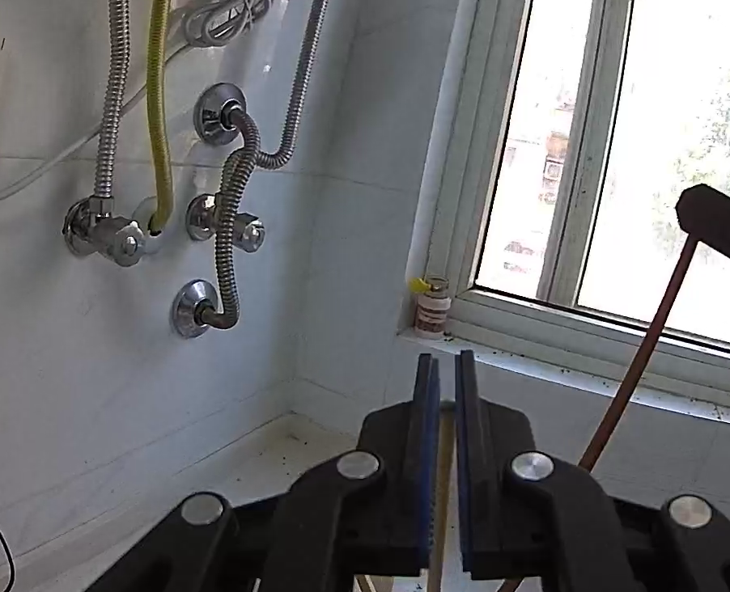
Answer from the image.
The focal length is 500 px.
Prompt: Which has the larger depth value, pixel <629, 407> or pixel <523, 176>?
Response: Pixel <523, 176>

Prompt: Does the camera see pixel <333, 108> at a greater distance than pixel <137, 472>? Yes or no?
Response: Yes

Prompt: If you stretched a string from pixel <333, 108> straight to pixel <436, 318>, how long would it be?
Response: Around 0.32 metres

Prompt: Estimate the distance between the camera and pixel <163, 318>.
Response: Around 0.49 metres

Prompt: In this picture, how far from the camera is pixel <436, 318>?
Response: Around 0.67 metres

Prompt: Where along the depth axis is pixel <353, 508>, counting from the camera?
Response: Around 0.08 metres

Prompt: Not the pixel distance, the real one: how far is pixel <163, 318> from pixel <353, 508>?
Response: Around 0.47 metres

